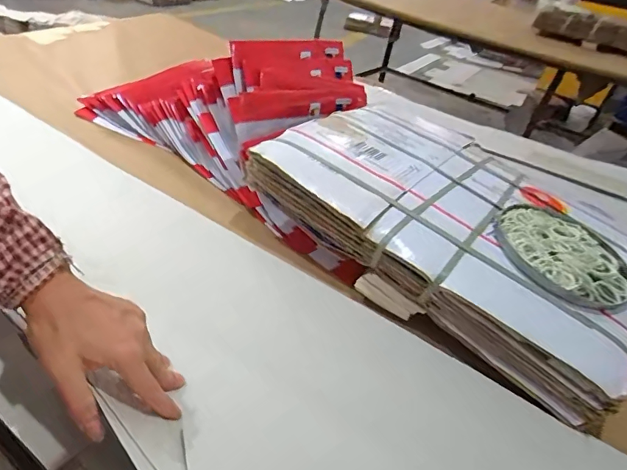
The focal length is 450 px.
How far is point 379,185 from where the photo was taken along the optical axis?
0.645 meters

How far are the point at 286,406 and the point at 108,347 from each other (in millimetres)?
217

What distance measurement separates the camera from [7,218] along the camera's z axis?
0.969 feet

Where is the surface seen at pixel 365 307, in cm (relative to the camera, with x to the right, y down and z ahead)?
(6.6, 9.4, 60.6)

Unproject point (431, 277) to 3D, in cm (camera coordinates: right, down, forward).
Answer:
(13.9, 5.1, 57.3)

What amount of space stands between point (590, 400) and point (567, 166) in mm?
782

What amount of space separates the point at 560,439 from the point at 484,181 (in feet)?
1.269

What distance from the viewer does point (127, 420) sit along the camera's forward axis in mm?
326

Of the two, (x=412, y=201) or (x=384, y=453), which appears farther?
(x=412, y=201)

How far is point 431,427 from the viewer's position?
1.534ft

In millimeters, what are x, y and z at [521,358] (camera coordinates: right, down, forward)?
(225, 135, 538)

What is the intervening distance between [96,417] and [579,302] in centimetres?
52.5

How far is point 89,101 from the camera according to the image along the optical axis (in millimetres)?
885

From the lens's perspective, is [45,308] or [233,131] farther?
[233,131]

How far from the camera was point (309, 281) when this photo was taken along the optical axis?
0.618m

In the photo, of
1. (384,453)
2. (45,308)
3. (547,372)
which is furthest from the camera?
(547,372)

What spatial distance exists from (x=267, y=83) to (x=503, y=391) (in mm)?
612

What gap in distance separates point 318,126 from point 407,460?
0.492 meters

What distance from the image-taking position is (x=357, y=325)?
1.887 ft

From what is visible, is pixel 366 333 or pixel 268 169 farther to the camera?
pixel 268 169

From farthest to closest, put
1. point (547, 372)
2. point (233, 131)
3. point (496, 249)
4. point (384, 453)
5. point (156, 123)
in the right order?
point (156, 123) > point (233, 131) > point (496, 249) > point (547, 372) > point (384, 453)

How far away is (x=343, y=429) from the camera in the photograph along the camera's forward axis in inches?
18.14

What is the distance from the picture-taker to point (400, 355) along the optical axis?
21.47 inches
